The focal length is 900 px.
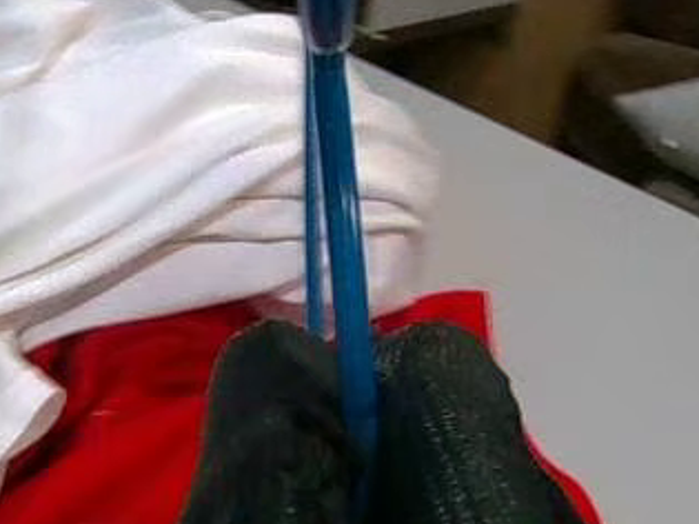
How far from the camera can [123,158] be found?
0.275m

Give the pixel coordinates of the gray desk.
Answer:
(697,369)

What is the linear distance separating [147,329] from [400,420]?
22.3 cm

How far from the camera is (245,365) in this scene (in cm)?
7.9

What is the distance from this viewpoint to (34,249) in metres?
0.258

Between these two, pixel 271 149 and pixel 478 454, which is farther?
pixel 271 149

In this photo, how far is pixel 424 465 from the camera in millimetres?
68

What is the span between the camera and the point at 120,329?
0.280m

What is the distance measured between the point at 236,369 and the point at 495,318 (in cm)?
30.6

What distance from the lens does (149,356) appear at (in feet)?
0.907

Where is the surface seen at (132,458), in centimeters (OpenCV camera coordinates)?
(-6.0, 5.5, 24.4)

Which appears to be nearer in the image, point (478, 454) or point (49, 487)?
point (478, 454)

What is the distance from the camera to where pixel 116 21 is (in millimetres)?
351

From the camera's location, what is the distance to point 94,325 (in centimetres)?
27.3

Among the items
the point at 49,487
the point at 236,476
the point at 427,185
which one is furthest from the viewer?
the point at 427,185

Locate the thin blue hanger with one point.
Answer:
(325, 83)

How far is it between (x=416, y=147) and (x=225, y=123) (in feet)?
0.260

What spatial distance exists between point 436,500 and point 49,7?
0.327 m

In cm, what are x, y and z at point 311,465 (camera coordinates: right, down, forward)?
(-0.3, 1.5, 6.7)
